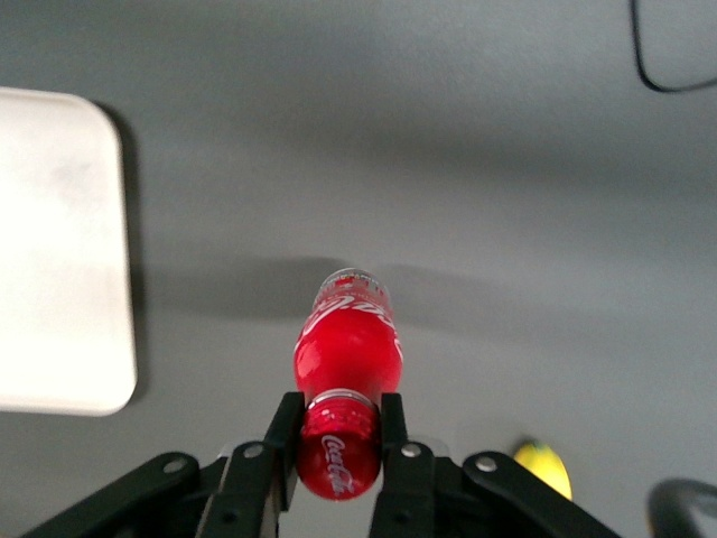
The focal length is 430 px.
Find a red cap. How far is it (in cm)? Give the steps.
Position in the image: (340, 447)
Opposite edges: (338, 389), (338, 500)
Apparent span = 500 - 389 = 111 px
True span ≈ 3.3 cm
Depth = focal length × true span / apparent span = 430 × 3.3 / 111 = 12.8 cm
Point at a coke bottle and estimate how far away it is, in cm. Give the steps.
Position in the image: (347, 352)
Opposite edges: (297, 385), (397, 385)
Apparent span = 397 - 297 = 100 px
True span ≈ 4.3 cm
Depth = focal length × true span / apparent span = 430 × 4.3 / 100 = 18.5 cm
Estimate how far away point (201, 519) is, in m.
0.079
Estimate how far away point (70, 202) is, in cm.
33.6
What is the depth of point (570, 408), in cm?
41.1
